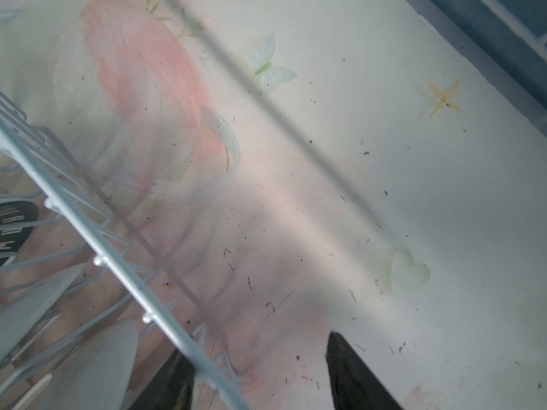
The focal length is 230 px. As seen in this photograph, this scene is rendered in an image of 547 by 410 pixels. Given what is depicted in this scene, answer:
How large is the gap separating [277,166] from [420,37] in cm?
15.5

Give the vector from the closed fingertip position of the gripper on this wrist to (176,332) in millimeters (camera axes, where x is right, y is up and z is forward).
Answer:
(-28, 11, -13)

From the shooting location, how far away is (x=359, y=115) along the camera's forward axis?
0.654ft

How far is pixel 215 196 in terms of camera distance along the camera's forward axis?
192 millimetres

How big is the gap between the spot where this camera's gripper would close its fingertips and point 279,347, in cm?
11.3

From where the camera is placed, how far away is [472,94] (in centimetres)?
20.4

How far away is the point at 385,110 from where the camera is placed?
200mm

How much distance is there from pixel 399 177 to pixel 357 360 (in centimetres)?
15.7

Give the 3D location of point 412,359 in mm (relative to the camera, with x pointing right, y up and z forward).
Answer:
(113, -119, 192)

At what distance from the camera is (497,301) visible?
0.648 ft

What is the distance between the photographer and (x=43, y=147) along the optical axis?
184 millimetres

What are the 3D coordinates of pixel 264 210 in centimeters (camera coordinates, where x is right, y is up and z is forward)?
(-0.8, -0.5, 19.3)

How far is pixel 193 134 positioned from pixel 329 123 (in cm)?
11.4

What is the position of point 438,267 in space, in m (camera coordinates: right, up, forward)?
(0.135, -0.048, 0.197)

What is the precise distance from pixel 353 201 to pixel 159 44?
20.5 centimetres

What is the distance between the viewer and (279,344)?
18.9 cm

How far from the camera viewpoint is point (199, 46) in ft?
0.645

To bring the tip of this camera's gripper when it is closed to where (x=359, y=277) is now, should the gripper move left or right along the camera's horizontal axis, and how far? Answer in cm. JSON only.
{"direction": "right", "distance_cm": 7.7}

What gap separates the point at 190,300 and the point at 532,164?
300 mm

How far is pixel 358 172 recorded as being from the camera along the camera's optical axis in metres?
0.197

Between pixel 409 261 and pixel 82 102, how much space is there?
0.302 metres

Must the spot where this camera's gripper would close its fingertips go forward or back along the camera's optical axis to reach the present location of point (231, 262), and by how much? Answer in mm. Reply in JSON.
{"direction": "forward", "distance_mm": 98}
